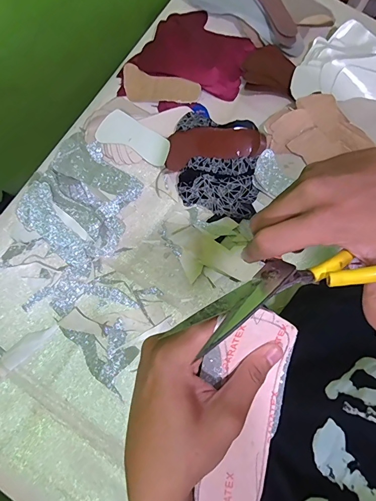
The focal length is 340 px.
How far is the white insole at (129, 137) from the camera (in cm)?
69.9
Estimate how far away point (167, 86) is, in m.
0.715
